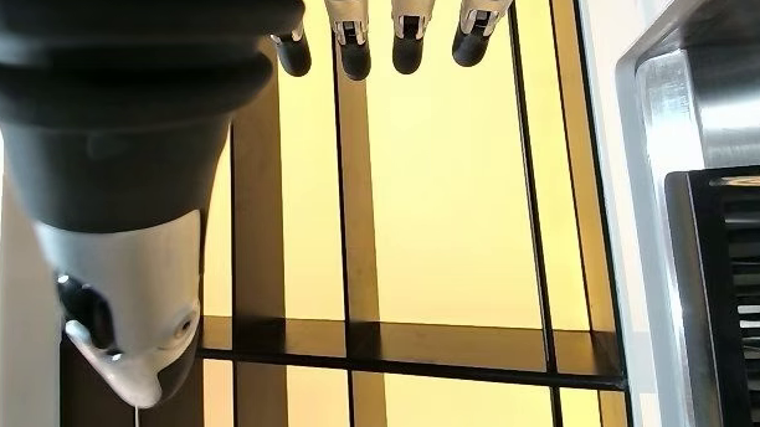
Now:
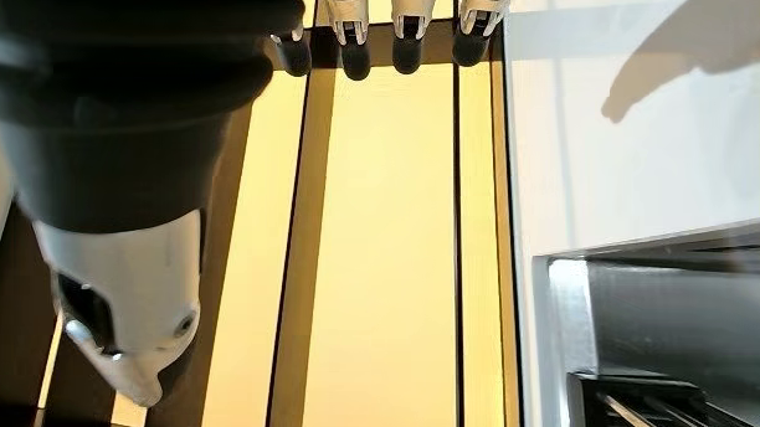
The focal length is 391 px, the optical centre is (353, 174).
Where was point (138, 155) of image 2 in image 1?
on the gripper
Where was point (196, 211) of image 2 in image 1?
on the gripper
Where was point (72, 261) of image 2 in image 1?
on the gripper
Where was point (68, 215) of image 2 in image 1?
on the gripper
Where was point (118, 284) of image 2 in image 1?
on the gripper
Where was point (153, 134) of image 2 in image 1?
on the gripper
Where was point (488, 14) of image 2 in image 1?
on the gripper
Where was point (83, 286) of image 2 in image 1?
on the gripper
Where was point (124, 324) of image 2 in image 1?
on the gripper
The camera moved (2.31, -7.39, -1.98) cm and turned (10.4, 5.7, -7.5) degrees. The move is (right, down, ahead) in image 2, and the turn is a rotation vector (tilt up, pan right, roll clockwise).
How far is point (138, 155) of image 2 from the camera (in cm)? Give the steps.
Same point in image 1: it moves with the camera, so can't triangulate
Estimated depth ≈ 4.7 cm
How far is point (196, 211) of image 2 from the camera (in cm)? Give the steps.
Same point in image 1: it moves with the camera, so can't triangulate
Estimated depth ≈ 6.1 cm
